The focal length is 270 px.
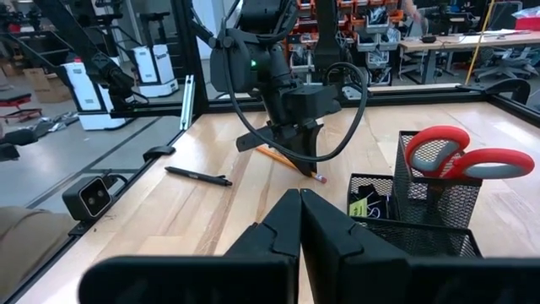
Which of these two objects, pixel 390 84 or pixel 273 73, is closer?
pixel 273 73

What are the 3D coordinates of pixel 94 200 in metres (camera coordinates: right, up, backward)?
(-0.240, -0.065, -0.366)

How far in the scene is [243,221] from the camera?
13.68 inches

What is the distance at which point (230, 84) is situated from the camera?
0.324 metres

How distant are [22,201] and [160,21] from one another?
268.9 cm

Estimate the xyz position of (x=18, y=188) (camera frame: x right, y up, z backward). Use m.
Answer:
(-1.934, -0.274, -2.063)

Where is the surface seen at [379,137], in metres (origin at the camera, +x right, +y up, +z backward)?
(0.212, 0.031, -0.530)

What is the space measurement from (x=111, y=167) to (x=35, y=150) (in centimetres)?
115.9

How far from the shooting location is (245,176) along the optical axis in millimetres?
445

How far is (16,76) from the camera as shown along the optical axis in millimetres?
3919

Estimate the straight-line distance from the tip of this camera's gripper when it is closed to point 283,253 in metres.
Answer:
0.052

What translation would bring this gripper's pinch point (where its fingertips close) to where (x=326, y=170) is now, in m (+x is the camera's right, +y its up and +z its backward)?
(0.079, -0.009, -0.331)

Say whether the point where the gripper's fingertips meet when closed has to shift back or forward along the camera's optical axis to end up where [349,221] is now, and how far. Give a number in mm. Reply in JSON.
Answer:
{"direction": "back", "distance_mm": 36}

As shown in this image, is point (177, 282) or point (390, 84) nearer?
point (177, 282)

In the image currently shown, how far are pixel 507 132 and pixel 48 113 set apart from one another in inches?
183.54

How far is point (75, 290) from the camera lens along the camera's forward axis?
0.892 feet

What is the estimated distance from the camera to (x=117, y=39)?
3.655 m

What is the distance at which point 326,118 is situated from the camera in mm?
641

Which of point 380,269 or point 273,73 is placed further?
point 273,73

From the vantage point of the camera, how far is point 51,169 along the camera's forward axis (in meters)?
2.310

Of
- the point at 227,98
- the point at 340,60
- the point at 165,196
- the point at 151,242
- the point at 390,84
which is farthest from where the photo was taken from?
the point at 390,84

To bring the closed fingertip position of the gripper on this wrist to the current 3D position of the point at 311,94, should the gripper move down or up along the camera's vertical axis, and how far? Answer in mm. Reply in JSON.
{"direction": "up", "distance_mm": 94}

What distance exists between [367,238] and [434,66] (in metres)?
2.739

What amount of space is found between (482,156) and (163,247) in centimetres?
32.2

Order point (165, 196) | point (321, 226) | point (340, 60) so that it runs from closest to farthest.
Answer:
point (321, 226), point (165, 196), point (340, 60)

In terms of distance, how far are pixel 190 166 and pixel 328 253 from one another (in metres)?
0.450

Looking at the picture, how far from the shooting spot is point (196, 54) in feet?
2.238
